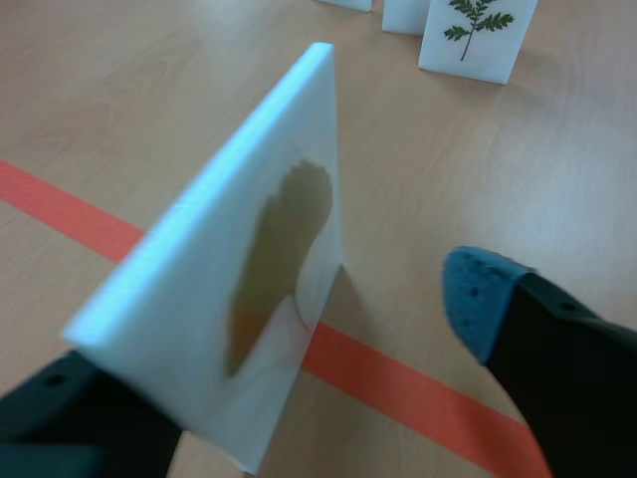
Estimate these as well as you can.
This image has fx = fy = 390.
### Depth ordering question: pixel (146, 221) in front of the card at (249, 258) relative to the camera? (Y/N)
N

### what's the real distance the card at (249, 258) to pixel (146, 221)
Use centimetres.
roughly 12.6 cm

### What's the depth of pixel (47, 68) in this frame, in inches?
10.9 in.

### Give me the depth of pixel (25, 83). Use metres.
Close to 0.267 m.

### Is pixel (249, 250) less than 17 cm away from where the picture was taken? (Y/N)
Y

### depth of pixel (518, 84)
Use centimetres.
That's 24.1 cm.

